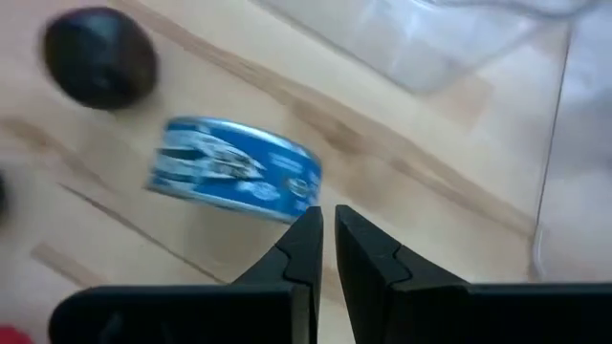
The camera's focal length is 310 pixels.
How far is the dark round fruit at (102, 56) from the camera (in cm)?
16.1
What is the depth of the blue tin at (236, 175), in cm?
12.0
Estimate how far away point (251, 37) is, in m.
0.221
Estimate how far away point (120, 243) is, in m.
0.194
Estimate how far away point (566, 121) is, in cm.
22.5
